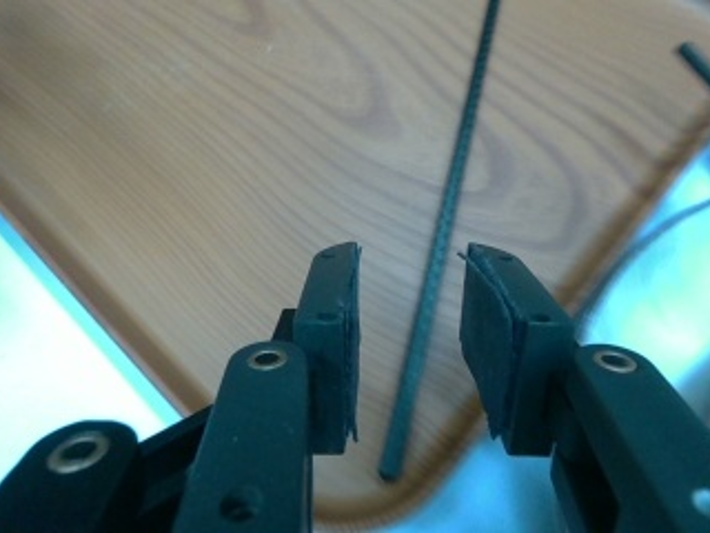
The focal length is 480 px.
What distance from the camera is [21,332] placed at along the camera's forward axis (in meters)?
0.160

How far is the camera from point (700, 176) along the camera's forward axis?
0.168 metres

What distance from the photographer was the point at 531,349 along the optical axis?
74 millimetres

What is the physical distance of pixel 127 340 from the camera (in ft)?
0.490

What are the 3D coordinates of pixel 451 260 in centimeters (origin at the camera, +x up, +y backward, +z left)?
(0.2, -16.0, -3.2)

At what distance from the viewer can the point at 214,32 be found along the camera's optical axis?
0.206 m

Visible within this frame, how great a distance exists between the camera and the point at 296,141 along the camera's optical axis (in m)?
0.182

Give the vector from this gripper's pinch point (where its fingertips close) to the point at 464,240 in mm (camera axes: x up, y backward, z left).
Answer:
(17, -51, -25)

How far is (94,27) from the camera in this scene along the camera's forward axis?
211 millimetres

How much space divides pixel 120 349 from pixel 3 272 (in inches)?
2.51

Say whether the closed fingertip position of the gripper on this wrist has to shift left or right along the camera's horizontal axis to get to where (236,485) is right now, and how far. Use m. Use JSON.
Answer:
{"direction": "left", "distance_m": 0.025}

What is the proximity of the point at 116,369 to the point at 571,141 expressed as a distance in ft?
0.581

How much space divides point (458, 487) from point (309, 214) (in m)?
0.098

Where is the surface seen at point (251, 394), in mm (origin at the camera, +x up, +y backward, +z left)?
(-17, -65, 14)

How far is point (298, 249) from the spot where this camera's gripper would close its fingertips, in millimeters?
63

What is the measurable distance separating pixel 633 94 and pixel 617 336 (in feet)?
0.356

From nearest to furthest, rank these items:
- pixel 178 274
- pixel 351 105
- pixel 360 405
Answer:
pixel 360 405 → pixel 178 274 → pixel 351 105

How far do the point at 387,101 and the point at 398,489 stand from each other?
137 millimetres

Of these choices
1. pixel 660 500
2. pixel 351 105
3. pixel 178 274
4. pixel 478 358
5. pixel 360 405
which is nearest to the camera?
pixel 660 500

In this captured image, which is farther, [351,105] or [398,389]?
[351,105]

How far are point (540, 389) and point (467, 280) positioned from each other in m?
0.030

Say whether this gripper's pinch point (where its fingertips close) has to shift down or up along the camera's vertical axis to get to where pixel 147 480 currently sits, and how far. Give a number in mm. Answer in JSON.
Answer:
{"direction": "down", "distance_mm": 20}

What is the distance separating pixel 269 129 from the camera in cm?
18.4

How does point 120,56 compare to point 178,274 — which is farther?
point 120,56

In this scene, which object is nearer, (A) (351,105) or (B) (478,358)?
(B) (478,358)

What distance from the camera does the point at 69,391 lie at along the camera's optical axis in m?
0.152

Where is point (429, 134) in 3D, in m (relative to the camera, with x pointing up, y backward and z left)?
(0.050, -0.180, -0.028)
